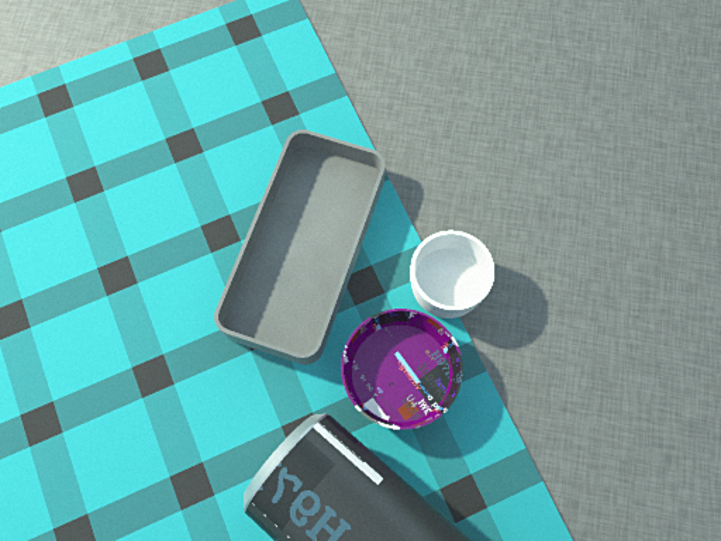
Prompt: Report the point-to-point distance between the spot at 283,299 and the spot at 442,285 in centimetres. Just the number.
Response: 7.9

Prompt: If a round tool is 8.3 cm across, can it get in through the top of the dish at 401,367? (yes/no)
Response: No

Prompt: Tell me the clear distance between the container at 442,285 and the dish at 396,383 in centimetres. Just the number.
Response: 0.4

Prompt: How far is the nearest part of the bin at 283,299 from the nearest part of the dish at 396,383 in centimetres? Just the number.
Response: 1.1

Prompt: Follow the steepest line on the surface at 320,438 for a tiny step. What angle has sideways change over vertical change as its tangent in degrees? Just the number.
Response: 53

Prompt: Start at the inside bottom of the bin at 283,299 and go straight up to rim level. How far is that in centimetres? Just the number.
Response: 1.5

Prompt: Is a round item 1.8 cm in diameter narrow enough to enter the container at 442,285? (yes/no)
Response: Yes

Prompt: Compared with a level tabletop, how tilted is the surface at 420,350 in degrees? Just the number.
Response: 0

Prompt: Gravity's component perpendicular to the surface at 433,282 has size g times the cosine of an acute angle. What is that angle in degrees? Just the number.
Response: 0

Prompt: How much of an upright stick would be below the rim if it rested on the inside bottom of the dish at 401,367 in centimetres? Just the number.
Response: 1.3

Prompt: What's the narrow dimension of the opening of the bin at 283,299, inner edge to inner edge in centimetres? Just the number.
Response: 4.9

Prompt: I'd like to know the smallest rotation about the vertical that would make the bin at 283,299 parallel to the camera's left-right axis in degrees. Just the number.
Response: 71

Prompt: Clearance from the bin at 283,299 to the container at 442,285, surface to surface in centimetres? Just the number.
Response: 2.8

